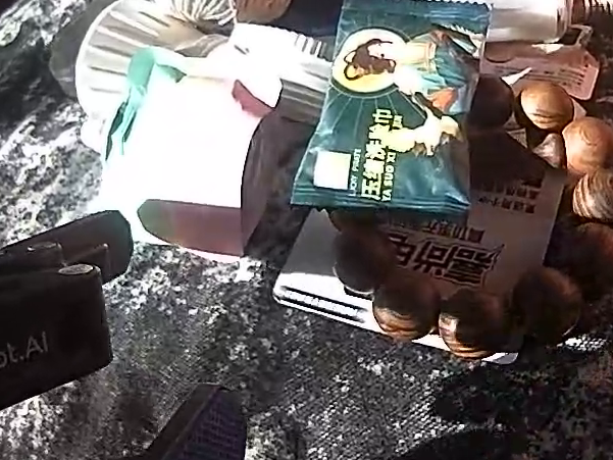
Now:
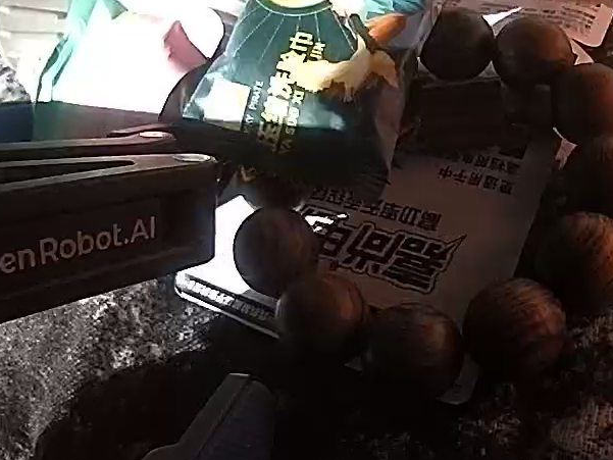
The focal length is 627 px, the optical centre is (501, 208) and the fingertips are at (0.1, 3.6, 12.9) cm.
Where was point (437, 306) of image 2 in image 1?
[488, 291]
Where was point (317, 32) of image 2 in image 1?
[393, 108]
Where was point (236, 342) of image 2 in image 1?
[333, 332]
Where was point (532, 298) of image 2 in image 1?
[557, 281]
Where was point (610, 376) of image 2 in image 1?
out of view
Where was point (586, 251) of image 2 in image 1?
[594, 250]
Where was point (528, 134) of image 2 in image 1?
[544, 168]
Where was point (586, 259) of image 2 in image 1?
[594, 256]
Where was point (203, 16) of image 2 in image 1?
[268, 79]
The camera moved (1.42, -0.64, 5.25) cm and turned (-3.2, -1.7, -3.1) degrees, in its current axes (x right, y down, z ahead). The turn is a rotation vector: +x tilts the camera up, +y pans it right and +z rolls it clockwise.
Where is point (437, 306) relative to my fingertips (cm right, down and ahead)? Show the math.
In image 1: (488, 291)
Lens distortion: small
Without the rotation = (488, 291) rotated by (3.2, 1.7, 3.1) degrees = (503, 255)
Disparity in x = 503 - 437 = 66 px
Pixels from centre = 503 - 501 = 2 px
Depth = (focal length × move right - pixels from centre × move ahead) / disparity = (627 × 1.42 - 2 × 5.25) / 66 = (890.34 - 10.5) / 66 = 879.84 / 66 = 13.3 cm
Right of the camera = (x - centre x) × depth / focal length = (437 - 501) × 13.3 / 627 = -1.4 cm
Down from the camera = (y - centre y) × depth / focal length = (306 - 208) × 13.3 / 627 = 2.1 cm
Offset = (right, down, depth) - fingertips = (-1.4, 2.1, 13.3) - (0.1, 3.6, 12.9) = (-1.5, -1.5, 0.4) cm
Would closing now pinch that exact spot? maybe
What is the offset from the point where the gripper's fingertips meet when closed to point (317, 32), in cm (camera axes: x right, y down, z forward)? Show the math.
In image 1: (393, 108)
Lens distortion: large, but it has little effect on this depth
Without the rotation = (393, 108) rotated by (3.2, 1.7, 3.1) degrees = (418, 67)
Disparity in x = 418 - 317 = 101 px
Pixels from centre = 418 - 501 = -83 px
Depth = (focal length × move right - pixels from centre × move ahead) / disparity = (627 × 1.42 - (-83) × 5.25) / 101 = (890.34 - (-435.75)) / 101 = 1326.09 / 101 = 13.1 cm
Right of the camera ≈ -4.1 cm
Down from the camera ≈ -3.9 cm
Offset = (right, down, depth) - fingertips = (-4.1, -3.9, 13.1) - (0.1, 3.6, 12.9) = (-4.2, -7.5, 0.2) cm
Would closing now pinch that exact spot? no
